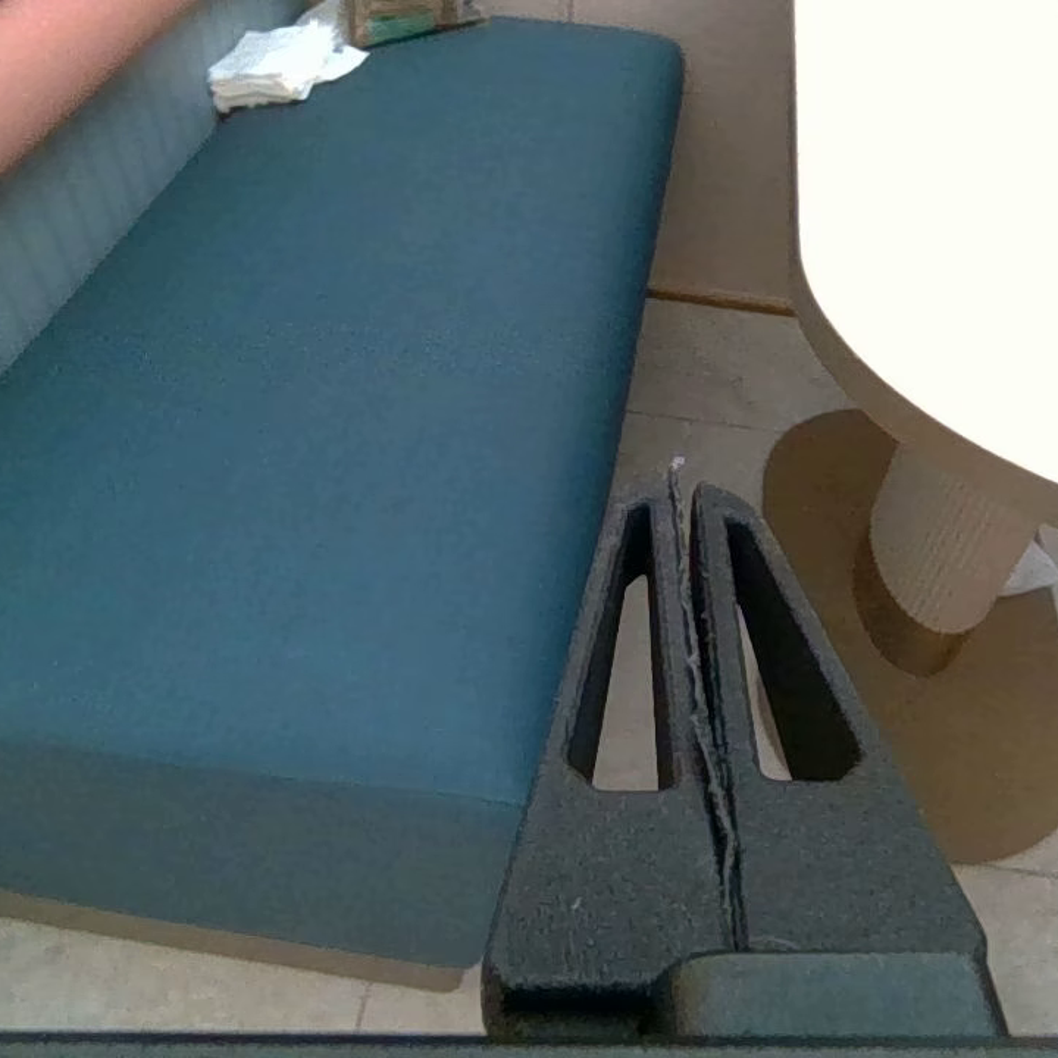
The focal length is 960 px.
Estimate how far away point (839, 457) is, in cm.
145.3
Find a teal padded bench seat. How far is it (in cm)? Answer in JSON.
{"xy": [157, 670], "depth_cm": 61.5}
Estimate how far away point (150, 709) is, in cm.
59.7
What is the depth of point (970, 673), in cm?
121.3
